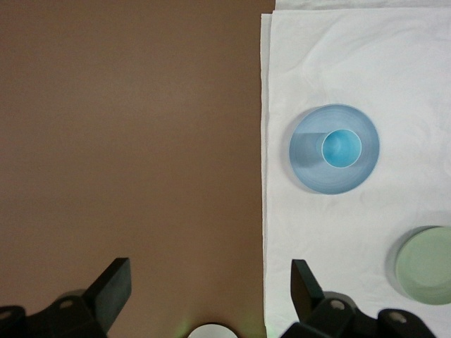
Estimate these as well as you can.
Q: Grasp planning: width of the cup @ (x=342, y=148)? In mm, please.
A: 85 millimeters
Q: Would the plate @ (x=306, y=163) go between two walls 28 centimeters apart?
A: Yes
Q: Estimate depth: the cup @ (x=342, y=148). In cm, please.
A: 59.9 centimeters
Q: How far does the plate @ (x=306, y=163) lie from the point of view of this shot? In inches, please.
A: 24.2 inches
